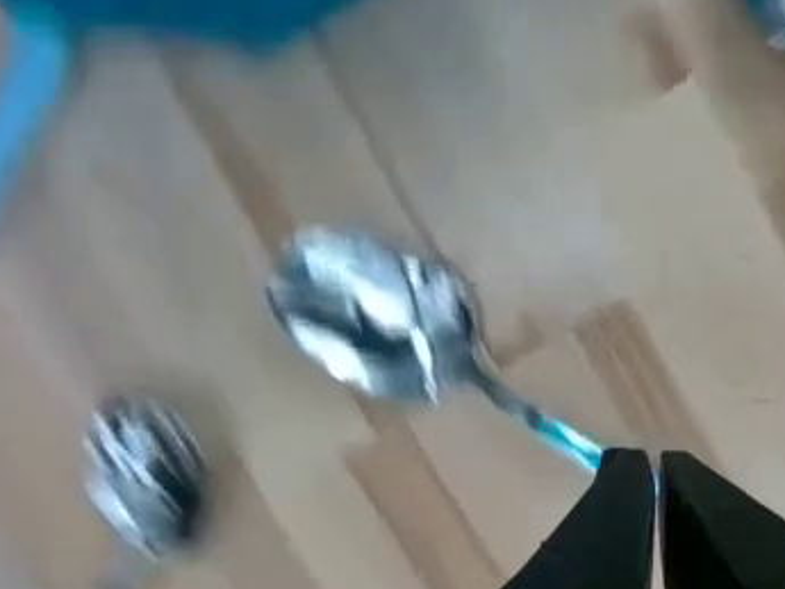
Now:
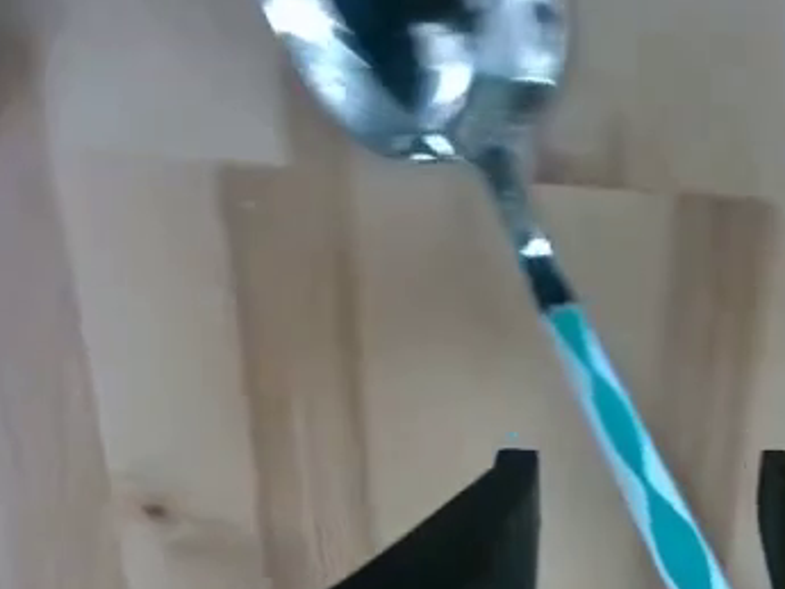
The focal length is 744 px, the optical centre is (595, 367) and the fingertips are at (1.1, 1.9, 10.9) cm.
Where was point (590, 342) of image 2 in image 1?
[567, 432]
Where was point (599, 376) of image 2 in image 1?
[585, 450]
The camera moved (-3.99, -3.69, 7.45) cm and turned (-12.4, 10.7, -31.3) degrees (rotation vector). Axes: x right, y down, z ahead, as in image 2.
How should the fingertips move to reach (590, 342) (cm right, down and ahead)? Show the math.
In image 1: (567, 432)
Lens distortion: small
Corrected for the turn = (567, 432) rotated by (12.4, -10.7, 31.3) degrees = (444, 214)
Shift in x = 444 - 590 = -146 px
Pixels from centre = 444 - 595 = -151 px
Depth = (focal length * move right - pixels from centre * move ahead) / shift = (744 * (-3.99) - (-151) * 7.45) / (-146) = (-2968.56 - (-1124.95)) / (-146) = -1843.61 / (-146) = 12.6 cm
Right of the camera = (x - centre x) * depth / focal length = (590 - 595) * 12.6 / 744 = -0.1 cm
Down from the camera = (y - centre y) * depth / focal length = (342 - 367) * 12.6 / 744 = -0.4 cm
From the fingertips = (right, down, depth) - fingertips = (-0.1, -0.4, 12.6) - (1.1, 1.9, 10.9) = (-1.2, -2.3, 1.7) cm
Between the fingers? no
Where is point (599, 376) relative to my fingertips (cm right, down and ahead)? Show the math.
In image 1: (585, 450)
Lens distortion: small
Corrected for the turn = (585, 450) rotated by (12.4, -10.7, 31.3) degrees = (451, 240)
Shift in x = 451 - 599 = -148 px
Pixels from centre = 451 - 595 = -144 px
Depth = (focal length * move right - pixels from centre * move ahead) / shift = (744 * (-3.99) - (-144) * 7.45) / (-148) = (-2968.56 - (-1072.8)) / (-148) = -1895.76 / (-148) = 12.8 cm
Right of the camera = (x - centre x) * depth / focal length = (599 - 595) * 12.8 / 744 = 0.1 cm
Down from the camera = (y - centre y) * depth / focal length = (376 - 367) * 12.8 / 744 = 0.2 cm
From the fingertips = (right, down, depth) - fingertips = (0.1, 0.2, 12.8) - (1.1, 1.9, 10.9) = (-1.0, -1.7, 1.9) cm
Between the fingers? no
